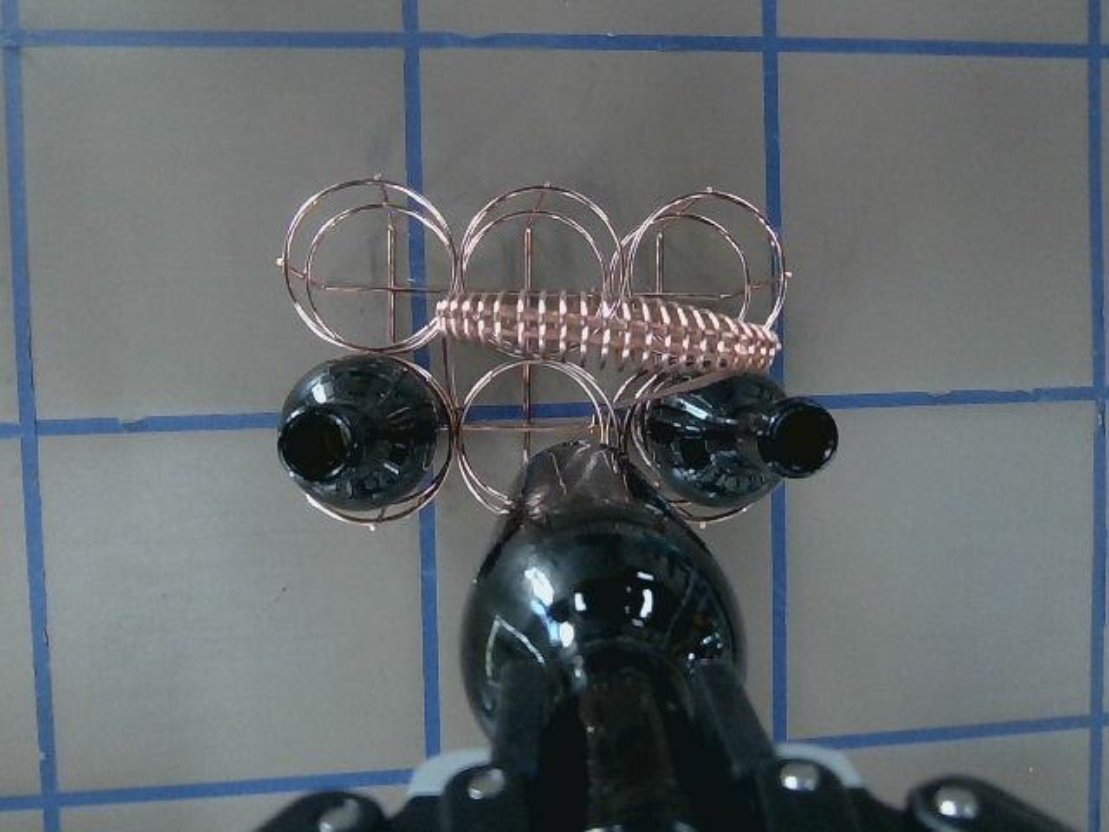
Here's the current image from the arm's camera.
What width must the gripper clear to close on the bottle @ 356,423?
My estimate is 7.0 cm.
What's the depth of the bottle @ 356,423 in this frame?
Its depth is about 27.4 cm.
